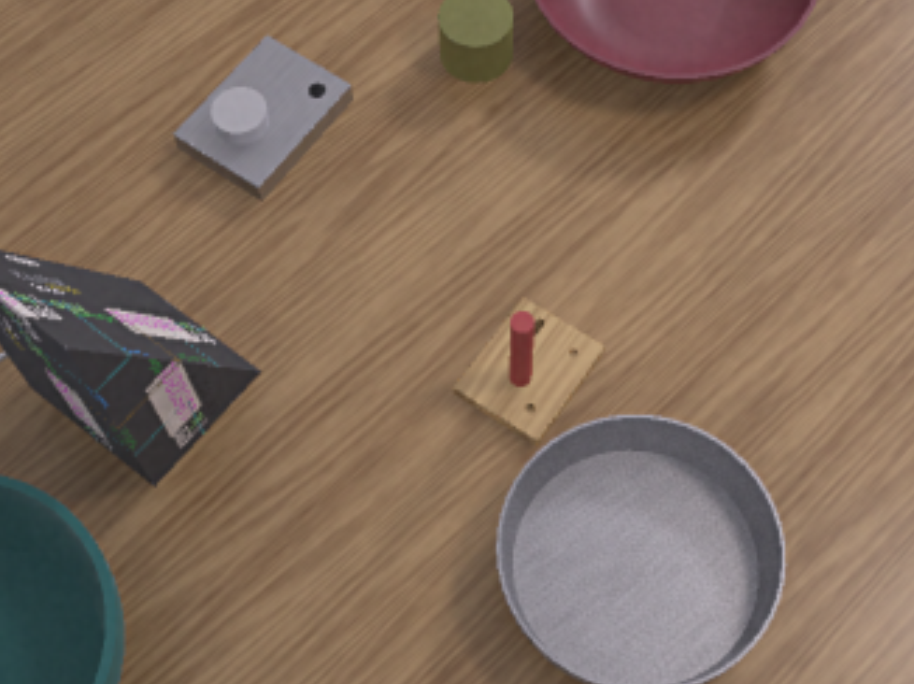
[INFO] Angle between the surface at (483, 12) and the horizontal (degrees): 0
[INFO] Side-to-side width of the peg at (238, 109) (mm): 32
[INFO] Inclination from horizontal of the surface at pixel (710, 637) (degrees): 0
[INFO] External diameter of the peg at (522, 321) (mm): 12
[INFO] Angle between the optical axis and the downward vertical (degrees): 26
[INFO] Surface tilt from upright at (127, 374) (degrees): 0
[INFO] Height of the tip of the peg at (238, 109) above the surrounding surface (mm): 12
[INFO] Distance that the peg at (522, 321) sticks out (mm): 67
